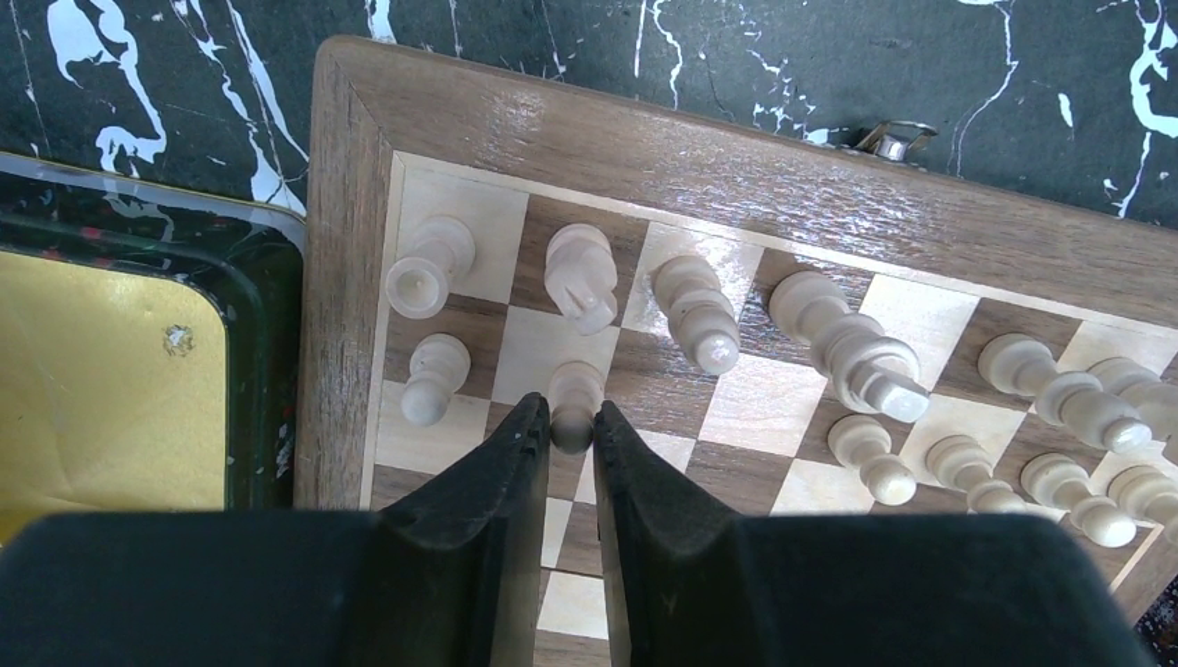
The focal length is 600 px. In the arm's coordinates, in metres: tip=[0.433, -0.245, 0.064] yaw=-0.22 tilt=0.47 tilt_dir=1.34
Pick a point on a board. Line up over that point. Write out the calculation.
Board: at (967, 263)
Going straight down, the gripper lands at: (568, 410)
Error right in the image ≈ 0.104 m
Error up in the image ≈ 0.033 m
Image right, in the arm's axes = (cos(yaw), sin(yaw)) = (cos(-0.22), sin(-0.22)) = (0.976, -0.218)
Image up, in the arm's axes = (-sin(yaw), cos(yaw)) = (0.218, 0.976)
Move = error right × image right + error up × image up = 0.104 × (0.976, -0.218) + 0.033 × (0.218, 0.976) = (0.109, 0.010) m
New position = tip + move = (0.433, -0.245) + (0.109, 0.010) = (0.542, -0.235) m
Distance to move = √(0.109² + 0.010²) = 0.109 m
Lined up before the move (within 0.02 m)? 0.109 ≥ 0.02, so no
